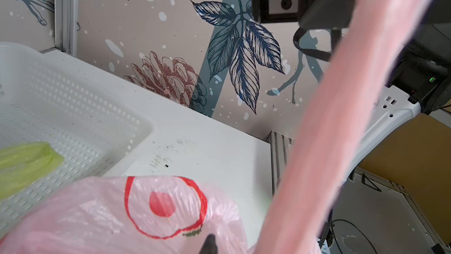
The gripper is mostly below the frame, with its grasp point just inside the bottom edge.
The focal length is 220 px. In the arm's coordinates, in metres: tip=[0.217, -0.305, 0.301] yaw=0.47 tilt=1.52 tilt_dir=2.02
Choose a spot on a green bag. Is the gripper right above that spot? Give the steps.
Green bag: at (12, 167)
Spot straight below the gripper: (239, 242)
Error right in the image ≈ -0.159 m
Error up in the image ≈ 0.076 m
Image right, in the arm's axes = (cos(yaw), sin(yaw)) = (cos(0.47), sin(0.47)) = (0.892, 0.453)
Image up, in the arm's axes = (-sin(yaw), cos(yaw)) = (-0.453, 0.892)
Move = error right × image right + error up × image up = -0.159 × (0.892, 0.453) + 0.076 × (-0.453, 0.892) = (-0.176, -0.004) m
New position = tip + move = (0.217, -0.305) + (-0.176, -0.004) = (0.041, -0.309) m
Length of the move = √((-0.176)² + (-0.004)²) = 0.176 m
Lined up (within 0.02 m)? 0.176 ≥ 0.02, so no
